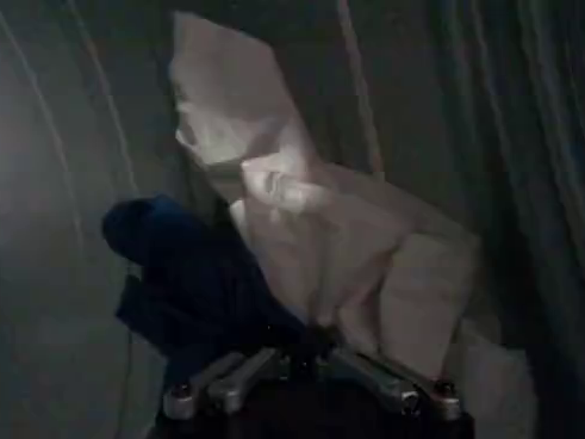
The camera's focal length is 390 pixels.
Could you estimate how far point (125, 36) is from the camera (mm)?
218 mm.
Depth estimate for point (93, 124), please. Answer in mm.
213 mm.
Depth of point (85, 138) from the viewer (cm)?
21.2 cm.
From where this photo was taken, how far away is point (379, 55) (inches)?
10.0 in.
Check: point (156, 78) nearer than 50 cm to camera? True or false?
True.
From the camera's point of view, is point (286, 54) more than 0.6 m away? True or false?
False.
